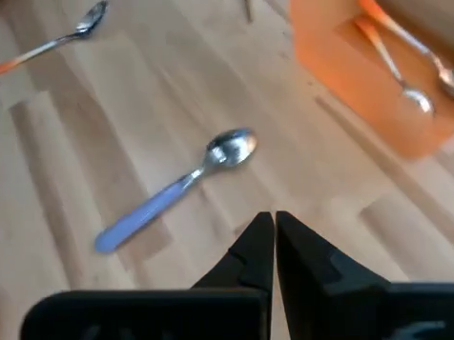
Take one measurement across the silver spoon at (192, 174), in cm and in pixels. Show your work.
Actual size ≈ 16.3 cm
Opposite edges: (96, 241), (253, 133)
Apparent size = √((253 − 96)² + (241 − 133)²) = 191 px
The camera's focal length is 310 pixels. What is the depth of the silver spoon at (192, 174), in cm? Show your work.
Distance = focal length × actual size / apparent size = 310 × 16.3 / 191 = 26.5 cm
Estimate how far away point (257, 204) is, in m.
0.26
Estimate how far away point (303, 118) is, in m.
0.29
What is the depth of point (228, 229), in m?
0.25
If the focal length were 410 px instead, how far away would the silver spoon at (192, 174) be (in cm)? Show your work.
Distance = focal length × actual size / apparent size = 410 × 16.3 / 191 = 35.0 cm
